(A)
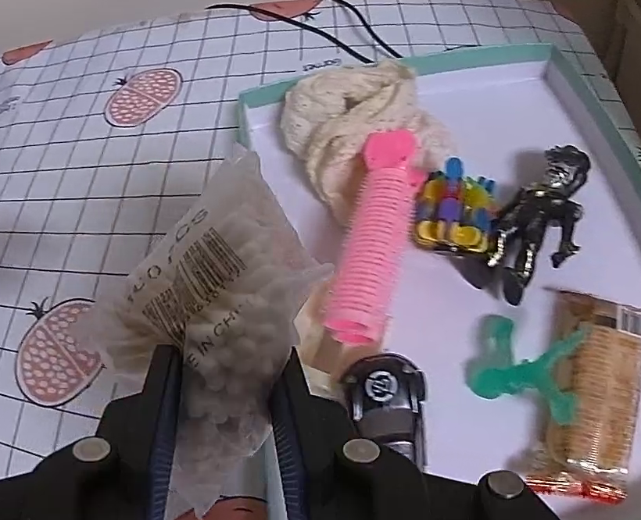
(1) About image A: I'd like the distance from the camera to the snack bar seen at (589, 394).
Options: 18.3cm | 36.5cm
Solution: 18.3cm
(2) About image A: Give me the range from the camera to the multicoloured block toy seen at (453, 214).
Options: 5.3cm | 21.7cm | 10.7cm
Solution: 21.7cm
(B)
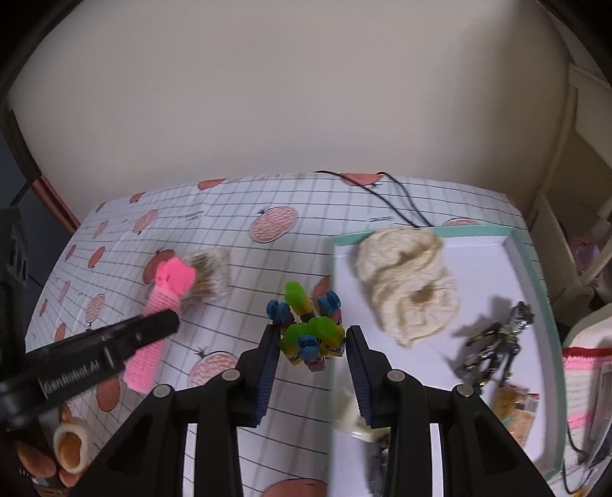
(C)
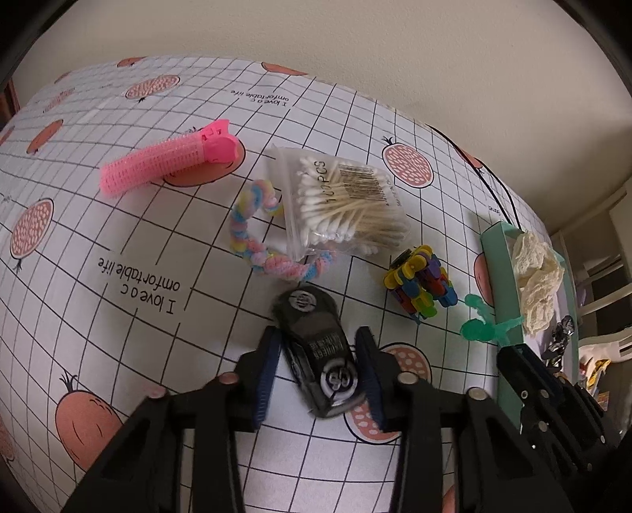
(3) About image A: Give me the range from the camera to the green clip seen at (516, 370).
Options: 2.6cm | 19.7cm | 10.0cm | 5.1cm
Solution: 19.7cm
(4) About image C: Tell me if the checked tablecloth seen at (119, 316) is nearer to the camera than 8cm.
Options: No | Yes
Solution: No
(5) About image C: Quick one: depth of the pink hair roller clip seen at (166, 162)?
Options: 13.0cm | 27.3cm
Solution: 13.0cm
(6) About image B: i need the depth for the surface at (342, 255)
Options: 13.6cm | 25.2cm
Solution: 25.2cm
